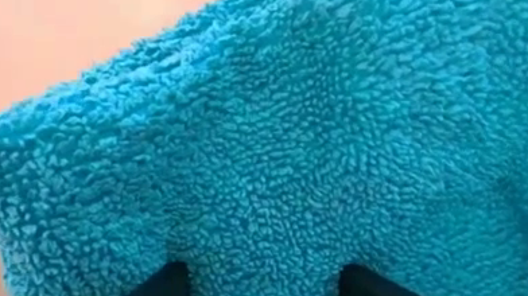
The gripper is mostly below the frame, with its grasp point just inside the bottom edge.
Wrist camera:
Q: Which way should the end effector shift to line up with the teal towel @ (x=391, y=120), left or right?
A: Right.
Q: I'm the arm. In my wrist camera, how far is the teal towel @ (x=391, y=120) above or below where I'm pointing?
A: 4.1 cm up.
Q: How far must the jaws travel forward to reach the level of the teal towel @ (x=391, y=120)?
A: 0.7 cm.
